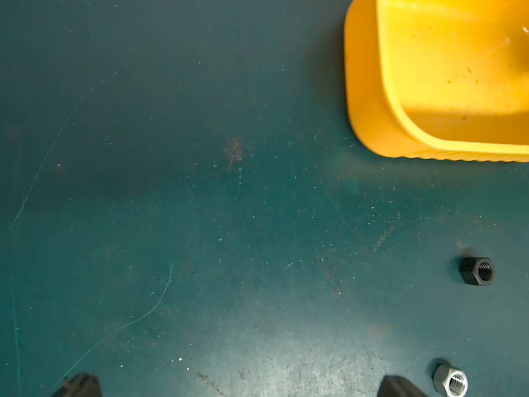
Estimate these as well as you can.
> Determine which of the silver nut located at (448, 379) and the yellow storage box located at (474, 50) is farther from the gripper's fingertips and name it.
yellow storage box
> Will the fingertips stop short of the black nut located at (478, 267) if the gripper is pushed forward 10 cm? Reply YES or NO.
YES
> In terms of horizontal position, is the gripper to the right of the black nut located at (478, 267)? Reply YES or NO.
NO
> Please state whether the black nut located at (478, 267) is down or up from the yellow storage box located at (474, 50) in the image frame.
down
